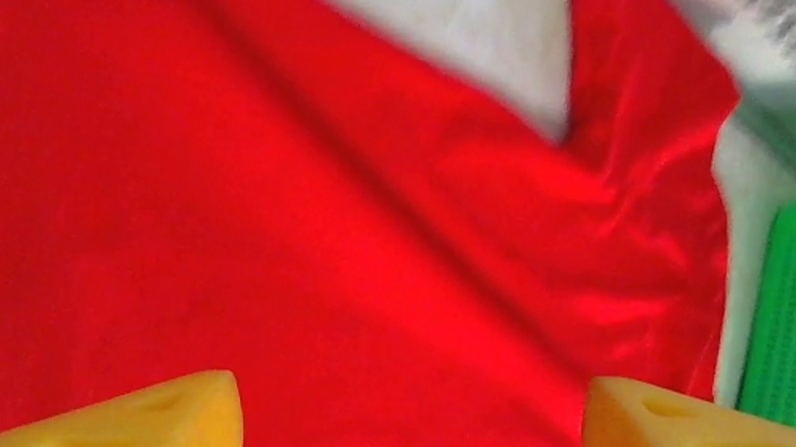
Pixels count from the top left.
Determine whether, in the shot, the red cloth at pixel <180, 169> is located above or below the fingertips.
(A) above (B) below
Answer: A
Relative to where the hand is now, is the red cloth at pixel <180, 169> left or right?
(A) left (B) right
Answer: A
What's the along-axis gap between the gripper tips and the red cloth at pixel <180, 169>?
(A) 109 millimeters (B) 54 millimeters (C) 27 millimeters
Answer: A
